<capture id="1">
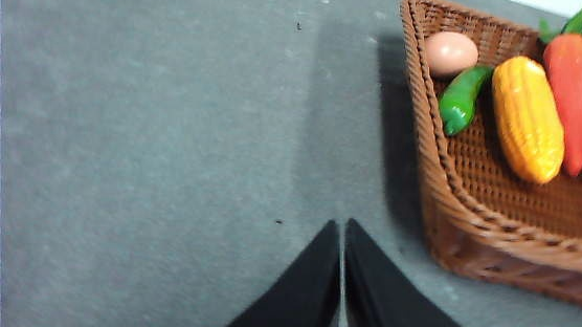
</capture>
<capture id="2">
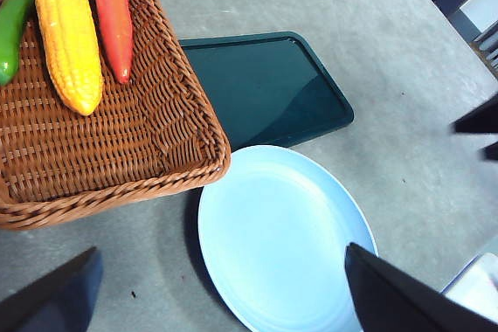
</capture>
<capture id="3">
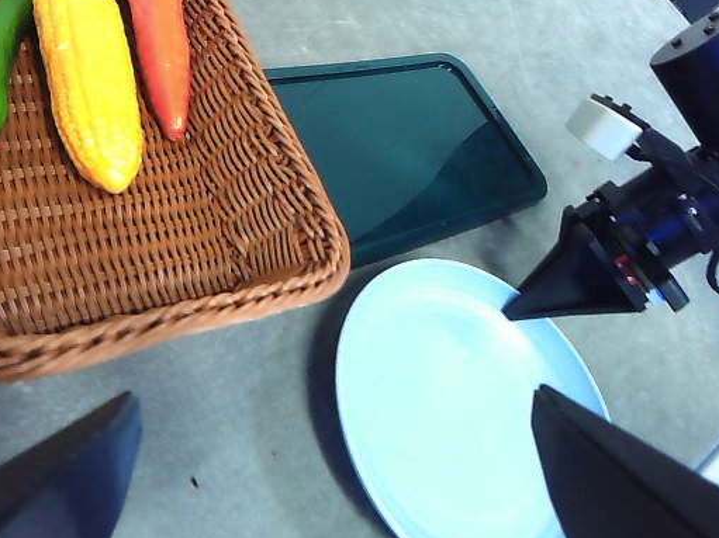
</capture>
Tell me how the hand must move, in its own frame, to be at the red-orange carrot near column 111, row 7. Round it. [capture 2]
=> I'd say 4in to the left, 3in up and 12in forward.
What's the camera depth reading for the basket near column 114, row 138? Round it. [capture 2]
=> Estimated at 14in.
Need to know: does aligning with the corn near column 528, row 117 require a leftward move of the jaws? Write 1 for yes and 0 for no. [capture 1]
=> 0
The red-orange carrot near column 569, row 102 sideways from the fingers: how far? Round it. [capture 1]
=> Something like 7in to the right.
